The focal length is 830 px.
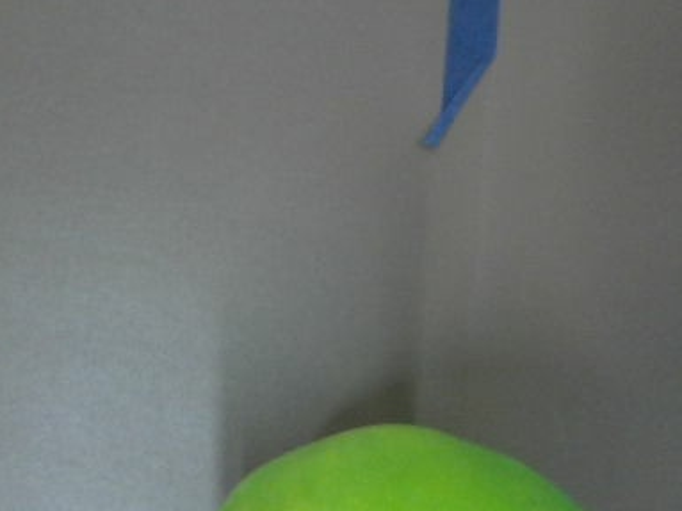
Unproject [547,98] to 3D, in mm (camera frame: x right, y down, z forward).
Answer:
(41, -31, 168)

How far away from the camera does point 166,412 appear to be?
172 mm

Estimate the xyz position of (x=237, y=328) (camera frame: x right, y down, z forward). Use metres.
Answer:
(-0.021, 0.015, 0.171)

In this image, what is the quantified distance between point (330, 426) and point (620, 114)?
0.086 m

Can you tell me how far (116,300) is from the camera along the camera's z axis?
0.564ft

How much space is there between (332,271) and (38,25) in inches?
3.08

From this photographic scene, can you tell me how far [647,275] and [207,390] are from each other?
0.093 m

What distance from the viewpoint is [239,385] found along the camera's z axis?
171mm

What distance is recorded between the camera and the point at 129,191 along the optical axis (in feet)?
0.563

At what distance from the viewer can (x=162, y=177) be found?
171 mm

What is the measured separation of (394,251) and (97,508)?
83mm

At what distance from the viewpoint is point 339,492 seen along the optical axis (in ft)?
0.416

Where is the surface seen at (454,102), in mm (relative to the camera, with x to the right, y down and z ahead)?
(23, -31, 169)

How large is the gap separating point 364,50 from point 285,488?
88 mm

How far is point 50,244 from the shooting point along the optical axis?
0.565 feet

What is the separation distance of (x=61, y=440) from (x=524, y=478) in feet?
0.318

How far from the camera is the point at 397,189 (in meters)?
0.169

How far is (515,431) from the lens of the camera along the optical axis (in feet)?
0.556
